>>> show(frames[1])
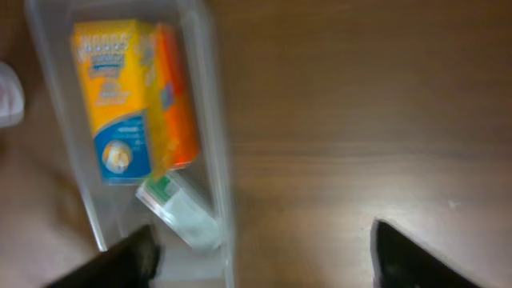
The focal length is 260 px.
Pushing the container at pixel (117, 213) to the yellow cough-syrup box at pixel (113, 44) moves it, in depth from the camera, closer
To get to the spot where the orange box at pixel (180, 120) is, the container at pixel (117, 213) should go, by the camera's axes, 10.8 centimeters right, 12.4 centimeters up and 6.9 centimeters back.
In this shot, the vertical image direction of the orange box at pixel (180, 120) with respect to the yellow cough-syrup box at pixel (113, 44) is down.
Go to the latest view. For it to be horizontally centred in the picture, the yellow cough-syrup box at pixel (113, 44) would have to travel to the right.
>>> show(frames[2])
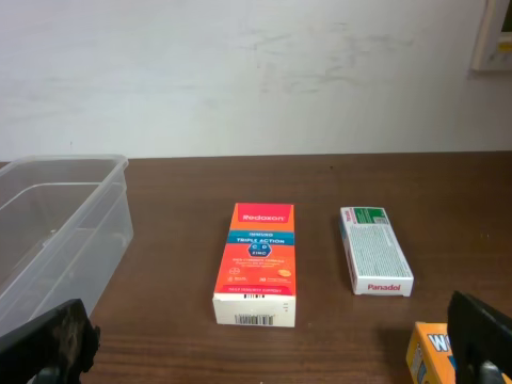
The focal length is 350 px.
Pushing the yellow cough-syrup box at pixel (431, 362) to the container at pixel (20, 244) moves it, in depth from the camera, farther
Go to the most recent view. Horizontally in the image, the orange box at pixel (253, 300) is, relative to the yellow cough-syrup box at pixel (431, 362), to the left.
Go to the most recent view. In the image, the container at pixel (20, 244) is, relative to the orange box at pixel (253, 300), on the left.
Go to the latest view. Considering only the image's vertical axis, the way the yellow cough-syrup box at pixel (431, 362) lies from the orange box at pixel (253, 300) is down.
